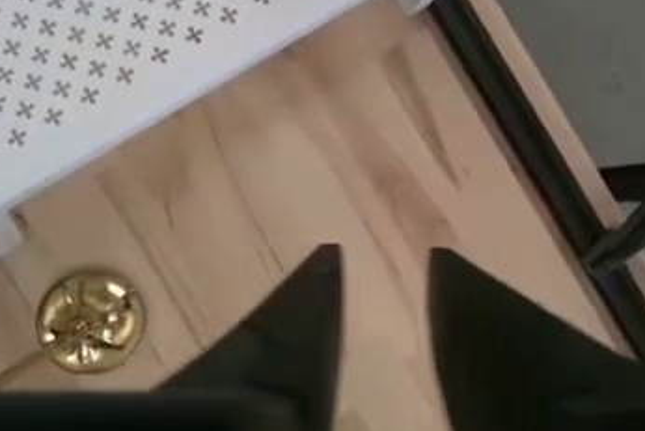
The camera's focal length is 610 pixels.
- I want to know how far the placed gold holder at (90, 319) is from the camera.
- 0.38 m
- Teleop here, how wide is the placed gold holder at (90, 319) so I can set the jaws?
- 0.07 m
